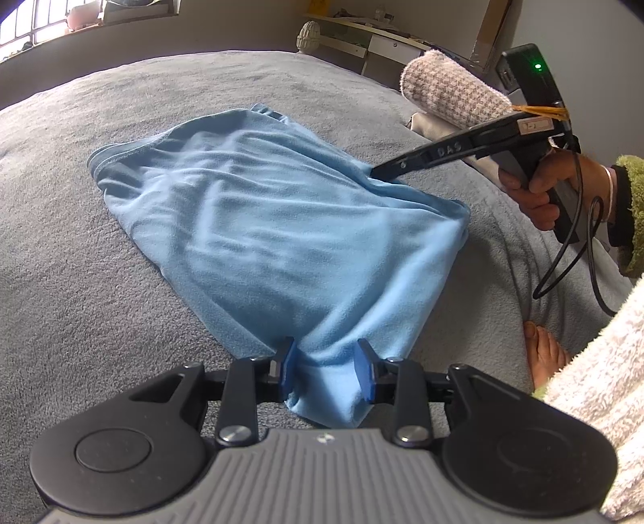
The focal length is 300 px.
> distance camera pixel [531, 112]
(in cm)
15.1 cm
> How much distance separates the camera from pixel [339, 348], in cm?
14.7 cm
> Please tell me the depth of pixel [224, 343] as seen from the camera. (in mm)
142 mm
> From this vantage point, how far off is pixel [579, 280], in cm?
29.9 cm
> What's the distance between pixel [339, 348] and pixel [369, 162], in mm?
239 mm
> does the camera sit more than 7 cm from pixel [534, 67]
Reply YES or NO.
YES
